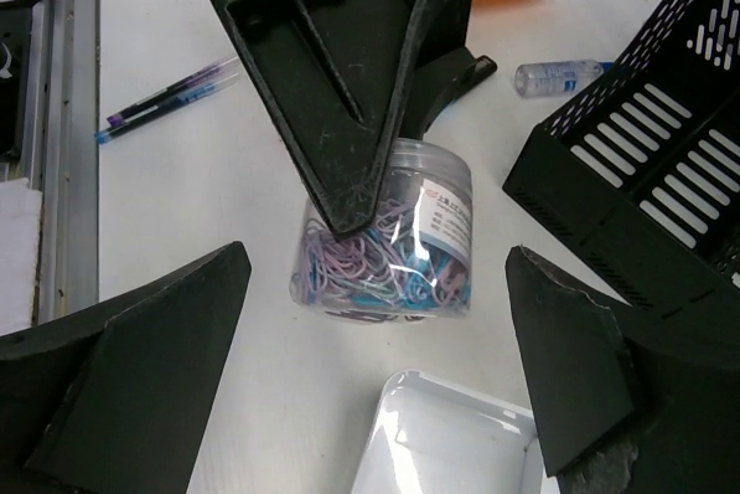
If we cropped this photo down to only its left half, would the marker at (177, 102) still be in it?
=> Yes
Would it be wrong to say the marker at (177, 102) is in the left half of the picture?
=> No
